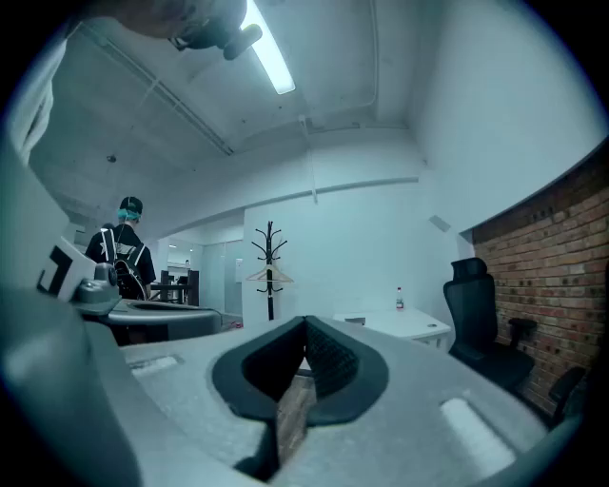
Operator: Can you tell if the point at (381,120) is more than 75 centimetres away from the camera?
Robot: Yes
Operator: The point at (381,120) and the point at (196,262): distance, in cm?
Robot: Somewhere around 639.7 centimetres.
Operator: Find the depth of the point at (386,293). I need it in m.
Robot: It's about 1.259 metres away.
